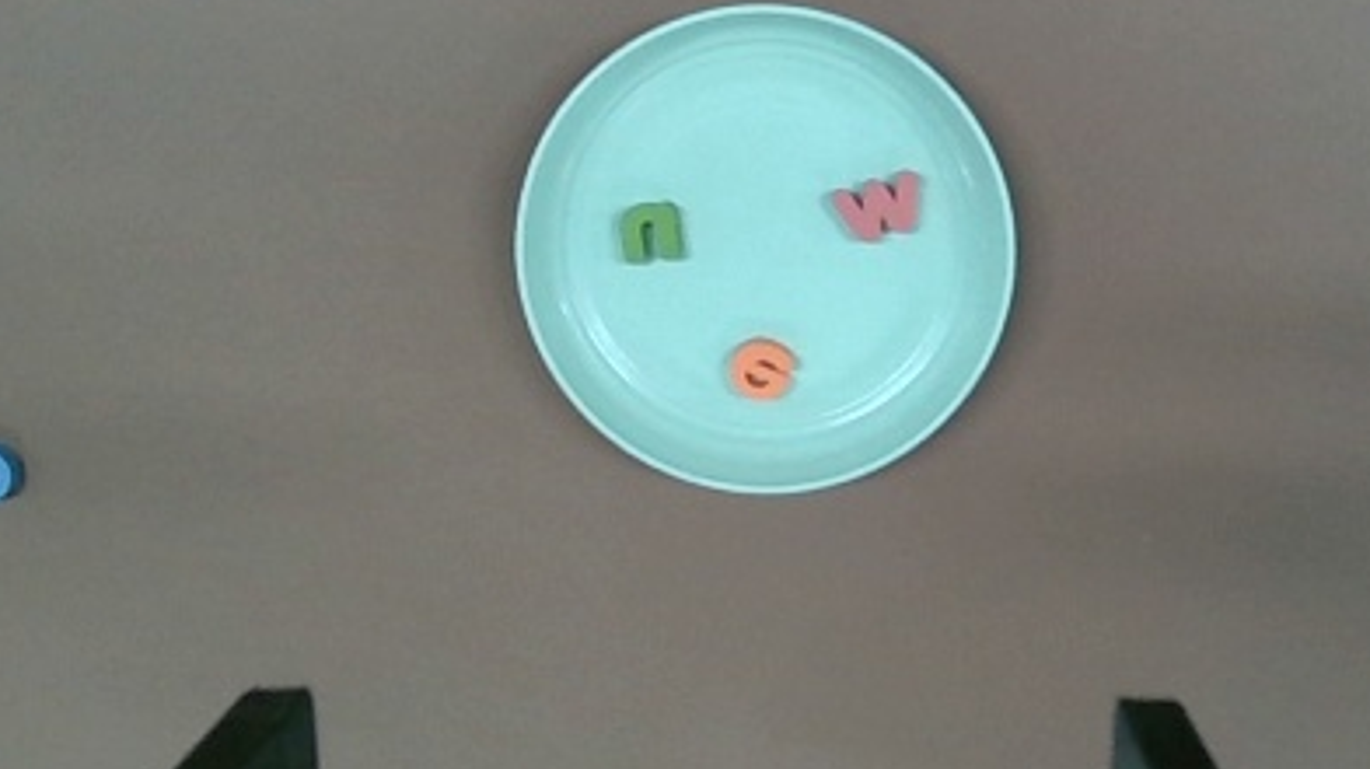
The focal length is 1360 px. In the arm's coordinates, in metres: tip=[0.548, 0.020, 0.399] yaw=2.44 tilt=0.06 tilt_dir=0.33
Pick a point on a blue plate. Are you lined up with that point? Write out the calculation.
Blue plate: pixel (763, 246)
Spot straight below the gripper: (807, 224)
Offset right in the picture ≈ -0.019 m
Offset up in the picture ≈ -0.009 m
Picture right, in the arm's axes = (cos(yaw), sin(yaw)) = (cos(2.44), sin(2.44)) = (-0.764, 0.645)
Picture up, in the arm's axes = (-sin(yaw), cos(yaw)) = (-0.645, -0.764)
Move = offset right * picture right + offset up * picture up = -0.019 * (-0.764, 0.645) + (-0.009) * (-0.645, -0.764) = (0.020, -0.005) m
Goal = tip + move = (0.548, 0.020) + (0.020, -0.005) = (0.568, 0.015) m
Length of the move = sqrt(0.020^2 + (-0.005)^2) = 0.021 m
Lined up (within 0.02 m)? 0.021 >= 0.02, so no
